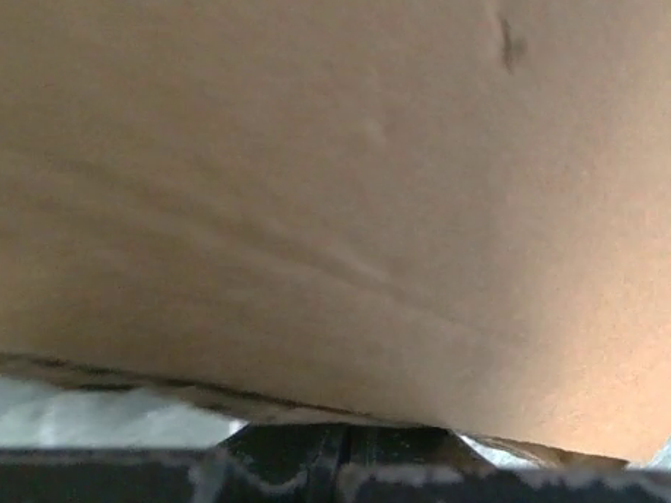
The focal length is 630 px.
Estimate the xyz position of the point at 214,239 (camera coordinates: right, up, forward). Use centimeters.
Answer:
(-1.4, 0.1, 7.6)

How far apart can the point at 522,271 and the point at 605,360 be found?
3.3 centimetres

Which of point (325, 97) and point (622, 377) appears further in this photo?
point (622, 377)

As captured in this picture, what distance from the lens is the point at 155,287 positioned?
0.08m

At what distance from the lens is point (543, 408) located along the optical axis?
0.11 meters

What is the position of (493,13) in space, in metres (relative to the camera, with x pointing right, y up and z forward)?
(0.018, 0.027, 0.070)

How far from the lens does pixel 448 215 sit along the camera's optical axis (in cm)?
8.0

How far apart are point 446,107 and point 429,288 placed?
0.02 m

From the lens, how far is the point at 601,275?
9.4 cm

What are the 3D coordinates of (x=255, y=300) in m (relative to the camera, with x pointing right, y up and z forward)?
(-0.010, -0.006, 0.080)

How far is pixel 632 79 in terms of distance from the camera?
0.08 m

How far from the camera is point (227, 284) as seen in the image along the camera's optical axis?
0.259 ft

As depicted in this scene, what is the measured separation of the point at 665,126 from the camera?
83 millimetres

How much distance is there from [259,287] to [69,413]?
0.07 m

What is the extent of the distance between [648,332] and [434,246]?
5.3 cm

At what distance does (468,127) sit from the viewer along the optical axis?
0.07 metres

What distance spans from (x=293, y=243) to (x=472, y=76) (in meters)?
0.03

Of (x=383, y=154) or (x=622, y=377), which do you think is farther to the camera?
(x=622, y=377)

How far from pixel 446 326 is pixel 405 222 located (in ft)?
0.06

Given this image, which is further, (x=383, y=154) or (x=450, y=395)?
(x=450, y=395)

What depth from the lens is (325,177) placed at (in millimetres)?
74
